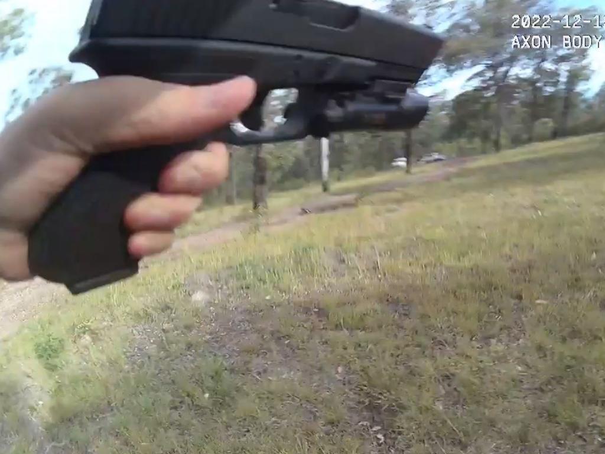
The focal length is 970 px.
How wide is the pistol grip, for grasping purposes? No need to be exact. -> 58 mm.
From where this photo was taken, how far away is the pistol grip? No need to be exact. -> 552 mm.
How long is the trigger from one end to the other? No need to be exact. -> 25 mm.
